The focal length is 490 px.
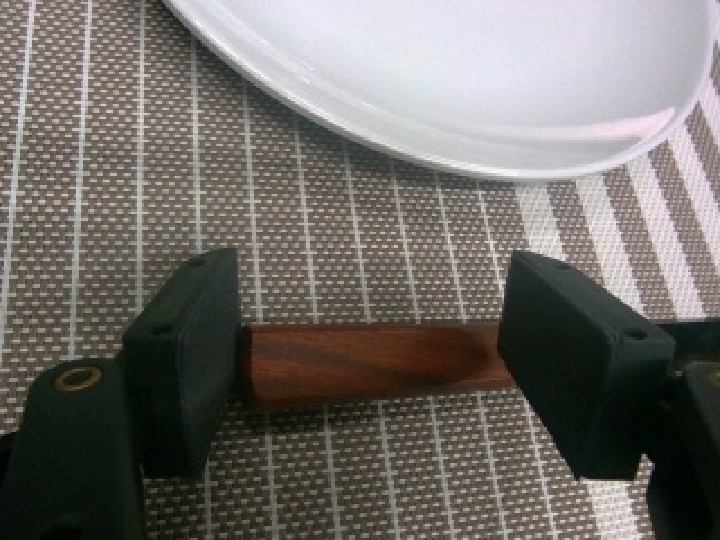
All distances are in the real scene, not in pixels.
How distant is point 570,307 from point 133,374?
0.214ft

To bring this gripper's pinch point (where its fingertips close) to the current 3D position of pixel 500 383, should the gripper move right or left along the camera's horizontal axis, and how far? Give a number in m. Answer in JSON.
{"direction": "right", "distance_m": 0.029}

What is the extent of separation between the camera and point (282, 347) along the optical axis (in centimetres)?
9.6

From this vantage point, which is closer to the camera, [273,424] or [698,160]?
[273,424]

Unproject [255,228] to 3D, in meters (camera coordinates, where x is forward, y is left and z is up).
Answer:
(0.114, 0.025, 0.010)

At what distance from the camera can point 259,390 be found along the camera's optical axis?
0.303 feet

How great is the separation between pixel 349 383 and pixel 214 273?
37mm

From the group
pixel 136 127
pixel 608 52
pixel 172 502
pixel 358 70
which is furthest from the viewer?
pixel 608 52

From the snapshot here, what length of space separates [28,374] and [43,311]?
0.01m

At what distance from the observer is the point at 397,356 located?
0.341 feet

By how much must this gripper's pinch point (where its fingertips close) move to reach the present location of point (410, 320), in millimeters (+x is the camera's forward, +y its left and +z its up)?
(7, -9, -6)

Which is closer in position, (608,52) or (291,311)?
(291,311)

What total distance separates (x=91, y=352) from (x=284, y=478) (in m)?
0.05

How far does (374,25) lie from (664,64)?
0.10 m

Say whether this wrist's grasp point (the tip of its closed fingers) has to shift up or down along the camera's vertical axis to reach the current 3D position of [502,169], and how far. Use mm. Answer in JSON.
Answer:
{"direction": "up", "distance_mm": 31}

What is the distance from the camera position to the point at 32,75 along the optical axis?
10.8 centimetres

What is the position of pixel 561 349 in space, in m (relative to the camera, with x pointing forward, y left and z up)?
(0.080, -0.032, -0.013)

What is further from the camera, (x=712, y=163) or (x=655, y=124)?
(x=712, y=163)

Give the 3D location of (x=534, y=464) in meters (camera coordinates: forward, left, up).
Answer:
(0.118, -0.041, -0.046)

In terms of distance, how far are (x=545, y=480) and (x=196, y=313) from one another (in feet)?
0.31

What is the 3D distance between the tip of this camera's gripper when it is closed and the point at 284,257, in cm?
2.3

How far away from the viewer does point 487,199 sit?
5.50 inches

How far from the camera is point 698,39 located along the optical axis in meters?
0.17

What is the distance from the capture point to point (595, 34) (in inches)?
6.85

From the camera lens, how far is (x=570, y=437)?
3.05 inches

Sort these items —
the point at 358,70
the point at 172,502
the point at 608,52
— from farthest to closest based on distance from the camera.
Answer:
the point at 608,52 > the point at 358,70 > the point at 172,502

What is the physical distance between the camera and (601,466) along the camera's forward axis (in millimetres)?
75
